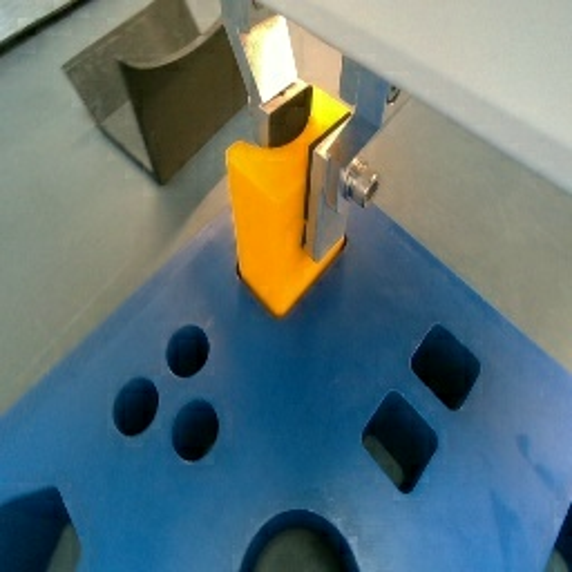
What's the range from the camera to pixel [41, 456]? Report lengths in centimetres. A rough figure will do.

13 cm.

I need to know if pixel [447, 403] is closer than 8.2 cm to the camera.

Nope.

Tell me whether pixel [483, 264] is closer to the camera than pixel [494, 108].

Nope.

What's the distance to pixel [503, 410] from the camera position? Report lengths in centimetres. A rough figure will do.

14 cm.

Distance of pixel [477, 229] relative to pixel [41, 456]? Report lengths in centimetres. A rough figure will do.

26 cm.

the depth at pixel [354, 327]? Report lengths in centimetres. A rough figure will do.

15 cm.

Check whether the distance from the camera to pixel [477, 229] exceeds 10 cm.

Yep.

